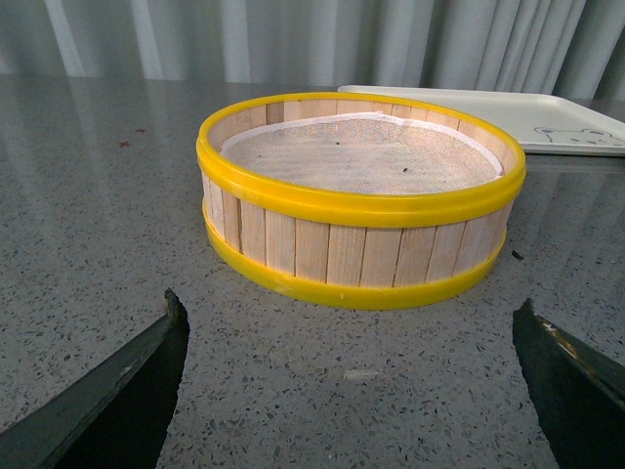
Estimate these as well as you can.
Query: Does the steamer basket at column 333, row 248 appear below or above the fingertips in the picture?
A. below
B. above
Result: B.
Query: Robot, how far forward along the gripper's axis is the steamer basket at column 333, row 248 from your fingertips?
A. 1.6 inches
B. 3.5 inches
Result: B.
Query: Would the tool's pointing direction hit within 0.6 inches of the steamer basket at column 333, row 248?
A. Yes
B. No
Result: B.
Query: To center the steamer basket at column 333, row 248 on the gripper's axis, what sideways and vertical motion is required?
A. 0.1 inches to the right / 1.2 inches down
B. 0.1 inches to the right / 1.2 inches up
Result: A.
